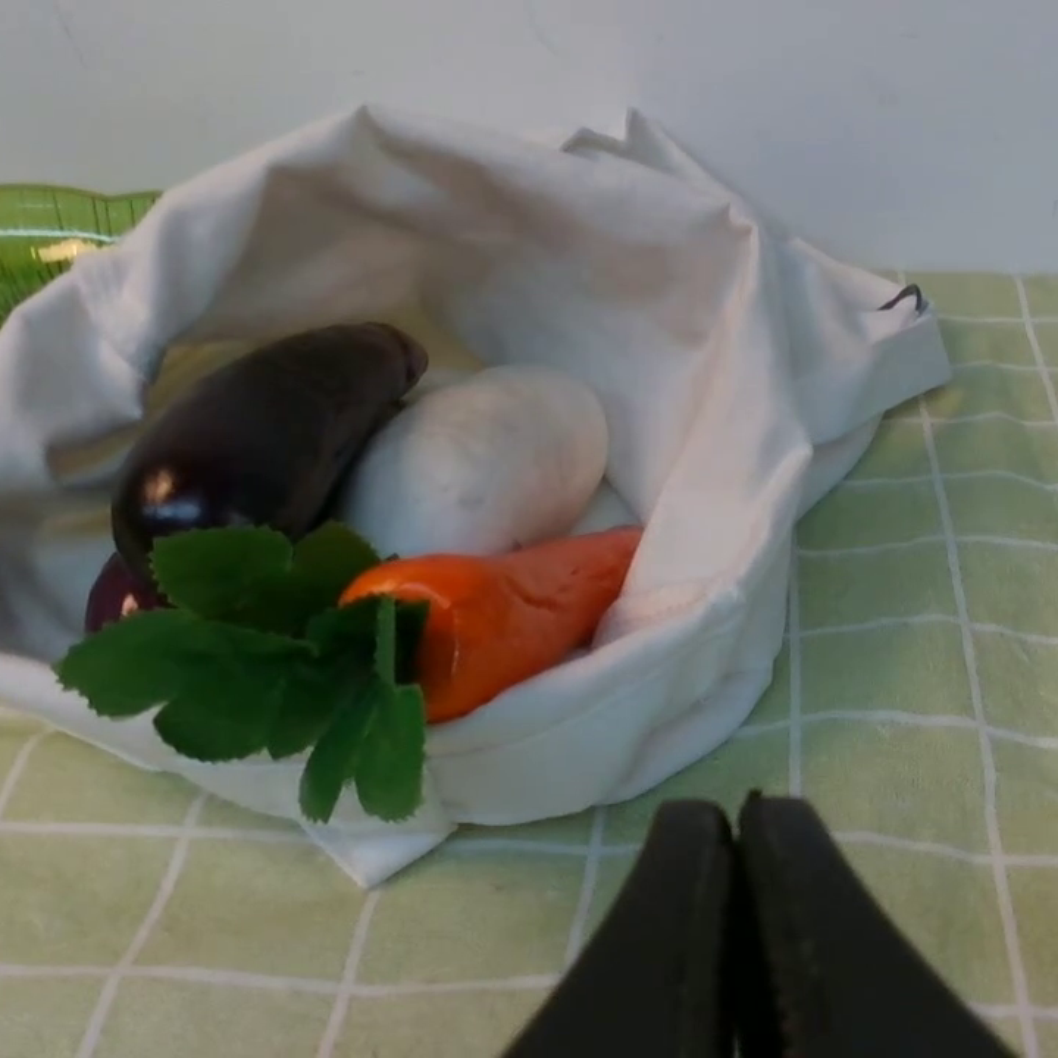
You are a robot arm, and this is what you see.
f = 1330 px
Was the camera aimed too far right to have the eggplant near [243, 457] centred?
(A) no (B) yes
B
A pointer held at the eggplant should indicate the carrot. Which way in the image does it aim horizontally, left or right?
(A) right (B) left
A
